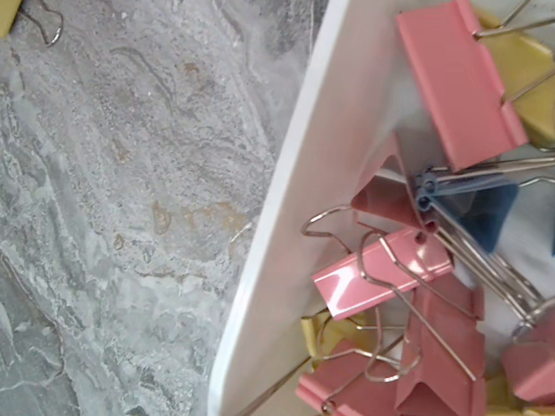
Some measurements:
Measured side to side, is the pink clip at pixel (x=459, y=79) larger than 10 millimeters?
yep
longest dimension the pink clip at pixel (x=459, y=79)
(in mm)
~49 millimeters
